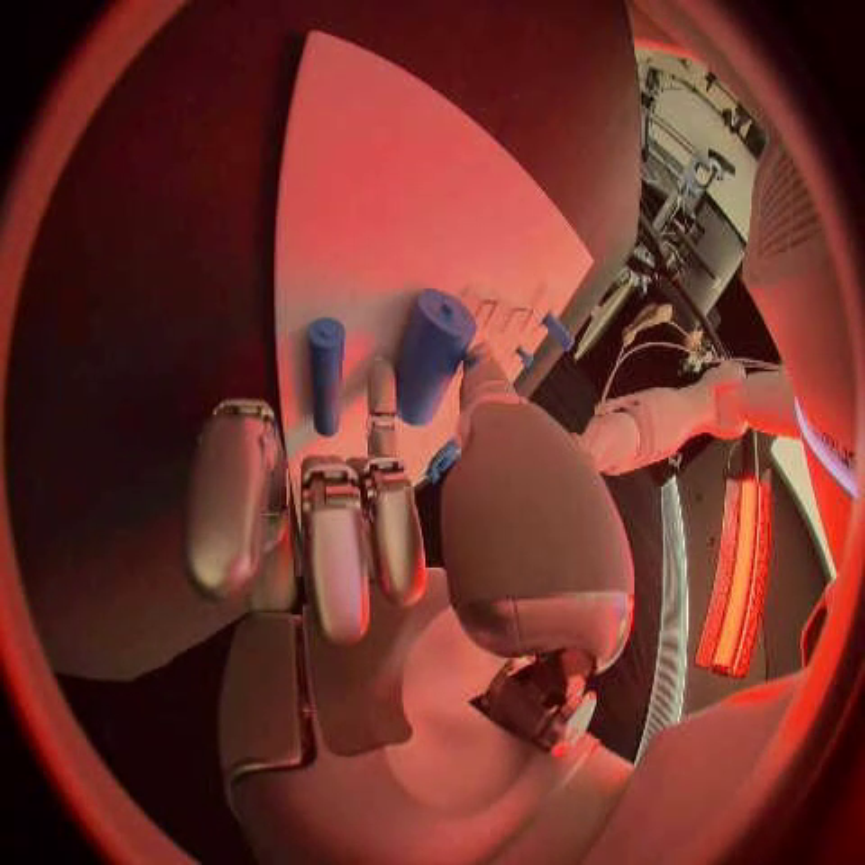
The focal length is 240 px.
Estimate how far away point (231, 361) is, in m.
0.074
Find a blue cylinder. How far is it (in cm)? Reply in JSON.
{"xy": [433, 354], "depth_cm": 11.6}
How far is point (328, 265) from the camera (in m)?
0.076
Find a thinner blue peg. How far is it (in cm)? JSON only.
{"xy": [325, 373], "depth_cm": 9.1}
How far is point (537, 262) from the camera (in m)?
0.170
